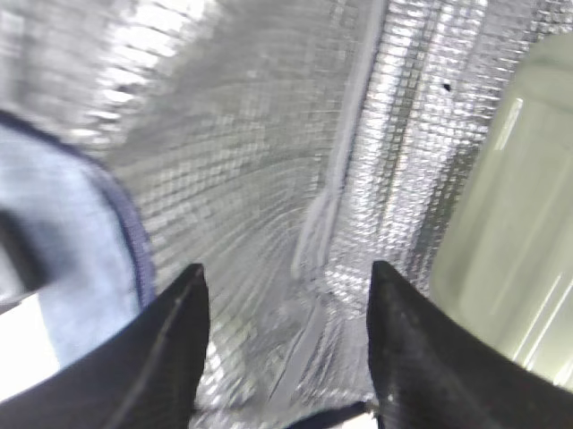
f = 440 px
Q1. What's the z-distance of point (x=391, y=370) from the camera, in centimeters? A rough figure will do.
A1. I'd estimate 10 cm.

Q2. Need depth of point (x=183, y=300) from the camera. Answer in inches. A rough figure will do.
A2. Close to 4 in.

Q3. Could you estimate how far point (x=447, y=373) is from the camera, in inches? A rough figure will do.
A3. Around 3 in.

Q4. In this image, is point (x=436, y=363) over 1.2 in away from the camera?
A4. yes

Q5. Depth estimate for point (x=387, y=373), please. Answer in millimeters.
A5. Around 102 mm.

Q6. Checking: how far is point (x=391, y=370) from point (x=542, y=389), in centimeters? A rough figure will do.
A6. They're about 4 cm apart.

